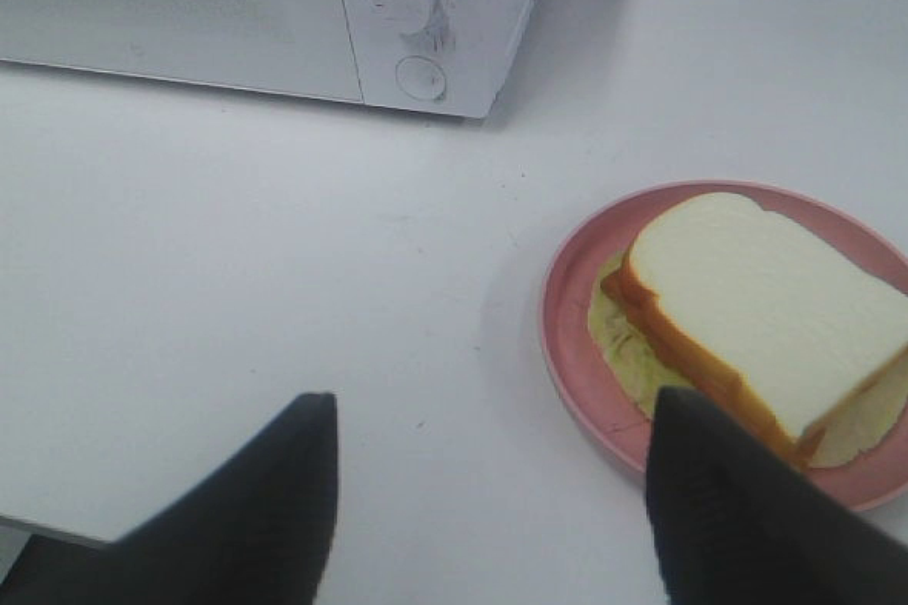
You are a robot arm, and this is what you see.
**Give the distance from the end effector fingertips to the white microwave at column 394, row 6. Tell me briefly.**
Around 0.394 m to the white microwave at column 394, row 6.

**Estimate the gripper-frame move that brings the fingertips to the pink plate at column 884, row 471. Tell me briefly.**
0.183 m right, 0.150 m down and 0.190 m forward from the fingertips.

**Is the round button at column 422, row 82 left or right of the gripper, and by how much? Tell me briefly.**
That's 0.039 m left.

